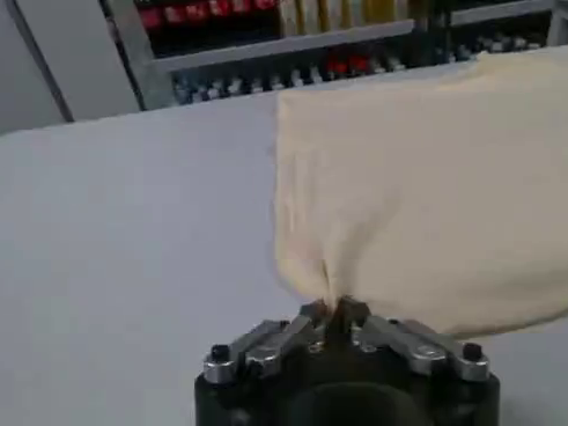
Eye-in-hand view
What depth does the camera see the surface at (144, 229) at? (Unit: m)
=> 0.338
At what distance from the camera does the surface at (10, 31) appear? (Unit: m)
=> 1.730
Report the depth value at the surface at (108, 330). (Unit: m)
=> 0.249
how far between the surface at (10, 31) and the surface at (471, 287)
(Unit: m)
=> 2.144
Give an estimate of the distance between the surface at (336, 158) and the surface at (144, 229). (Unit: m)
=> 0.191
how far away is the surface at (471, 287) from the camera in this shot
(Unit: m)
=> 0.218
